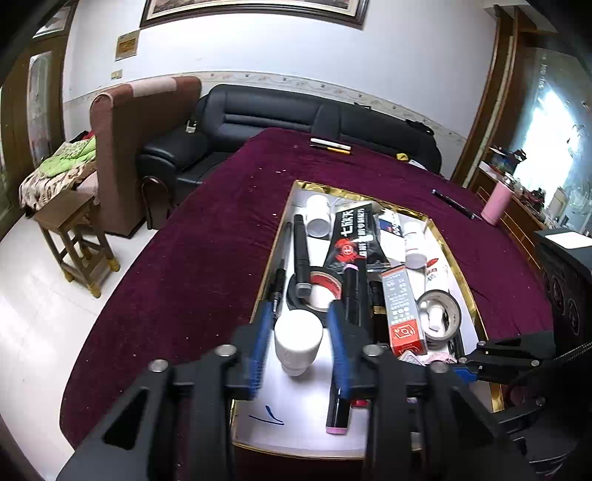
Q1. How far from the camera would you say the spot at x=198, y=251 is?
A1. Approximately 0.225 m.

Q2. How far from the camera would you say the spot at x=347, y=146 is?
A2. Approximately 0.647 m.

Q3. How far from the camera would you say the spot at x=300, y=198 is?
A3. Approximately 0.314 m.

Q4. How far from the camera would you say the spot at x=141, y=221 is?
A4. Approximately 1.241 m.

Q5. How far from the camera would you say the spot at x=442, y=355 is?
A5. Approximately 0.163 m.

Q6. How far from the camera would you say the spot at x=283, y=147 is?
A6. Approximately 0.532 m.

